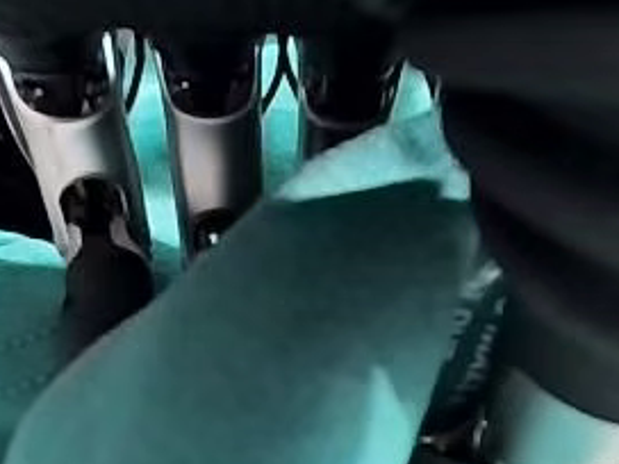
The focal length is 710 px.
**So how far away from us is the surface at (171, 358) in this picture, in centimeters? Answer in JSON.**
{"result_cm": 9.5}

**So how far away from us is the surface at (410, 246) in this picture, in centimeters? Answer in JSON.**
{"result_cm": 10.1}

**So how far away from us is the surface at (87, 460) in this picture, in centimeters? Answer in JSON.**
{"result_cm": 9.4}

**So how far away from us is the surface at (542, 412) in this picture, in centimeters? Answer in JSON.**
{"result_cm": 9.4}

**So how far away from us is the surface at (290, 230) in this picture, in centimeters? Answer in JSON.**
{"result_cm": 10.4}

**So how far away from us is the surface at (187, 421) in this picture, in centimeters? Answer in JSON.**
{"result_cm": 9.2}

